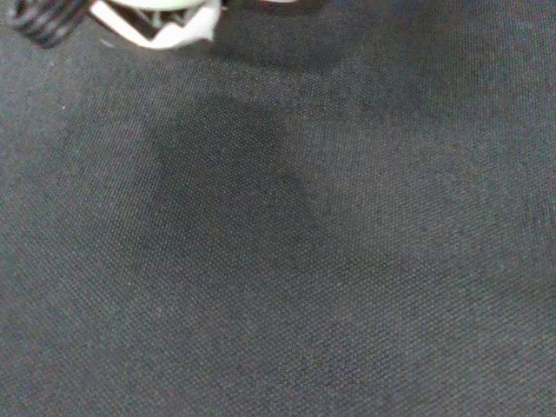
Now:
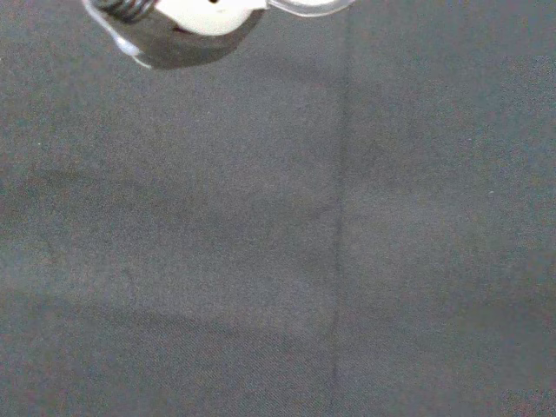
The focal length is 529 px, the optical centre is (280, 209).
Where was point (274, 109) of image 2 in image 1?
out of view
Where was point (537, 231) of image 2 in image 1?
out of view
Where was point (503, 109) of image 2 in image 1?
out of view
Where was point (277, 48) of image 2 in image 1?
out of view
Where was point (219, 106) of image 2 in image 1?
out of view
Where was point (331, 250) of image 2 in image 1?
out of view
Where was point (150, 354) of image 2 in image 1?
[356, 329]
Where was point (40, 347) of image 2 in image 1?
[151, 315]
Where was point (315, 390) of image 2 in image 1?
out of view
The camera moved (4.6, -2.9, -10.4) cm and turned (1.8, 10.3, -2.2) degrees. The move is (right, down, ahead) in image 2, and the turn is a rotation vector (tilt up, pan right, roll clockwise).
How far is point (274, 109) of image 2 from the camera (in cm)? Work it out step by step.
Match in image 1: out of view, so can't triangulate
Depth by eye ≈ 28.1 cm
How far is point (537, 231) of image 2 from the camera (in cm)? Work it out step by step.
Match in image 1: out of view, so can't triangulate
Depth by eye ≈ 27.2 cm
